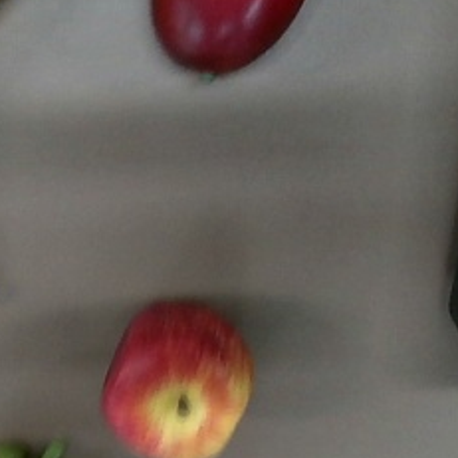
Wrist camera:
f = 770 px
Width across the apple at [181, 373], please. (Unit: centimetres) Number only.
6.3
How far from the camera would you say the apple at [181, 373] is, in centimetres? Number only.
33.8
